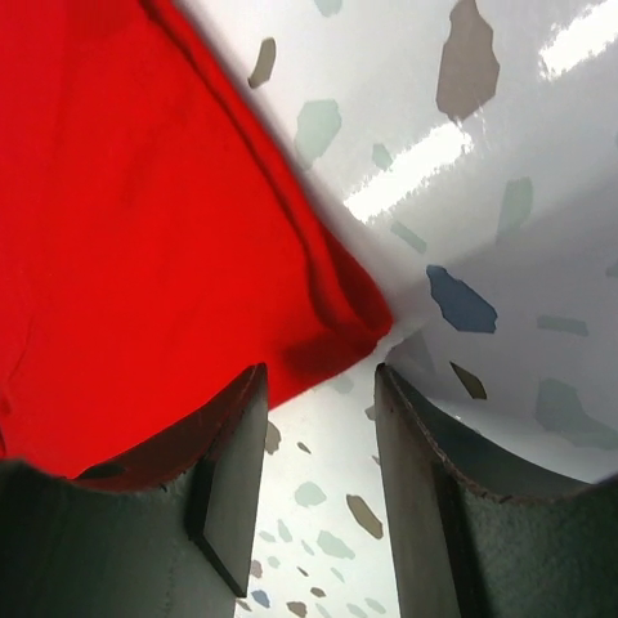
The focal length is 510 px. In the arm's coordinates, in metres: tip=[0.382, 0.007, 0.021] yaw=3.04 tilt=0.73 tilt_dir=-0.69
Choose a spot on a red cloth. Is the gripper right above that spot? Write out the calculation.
Red cloth: at (115, 247)
Spot straight below the gripper: (337, 364)
Gap right in the picture: about -0.110 m
Gap up in the picture: about 0.013 m
Picture right, in the arm's axes = (cos(yaw), sin(yaw)) = (cos(3.04), sin(3.04)) = (-0.995, 0.101)
Picture up, in the arm's axes = (-sin(yaw), cos(yaw)) = (-0.101, -0.995)
Move = gap right * picture right + gap up * picture up = -0.110 * (-0.995, 0.101) + 0.013 * (-0.101, -0.995) = (0.108, -0.024) m
New position = tip + move = (0.382, 0.007) + (0.108, -0.024) = (0.490, -0.017) m
Length of the move = sqrt(0.108^2 + (-0.024)^2) = 0.111 m
Lined up (within 0.02 m)? 0.111 >= 0.02, so no
